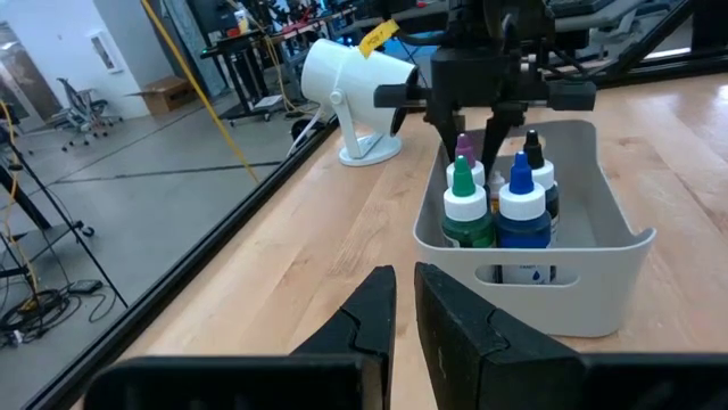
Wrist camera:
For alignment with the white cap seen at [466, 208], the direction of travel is right.
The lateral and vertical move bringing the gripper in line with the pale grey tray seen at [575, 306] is twelve centimetres to the right and eight centimetres down.
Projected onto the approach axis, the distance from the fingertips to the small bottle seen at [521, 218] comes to twelve centimetres.
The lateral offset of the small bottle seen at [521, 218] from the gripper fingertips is nine centimetres to the right.
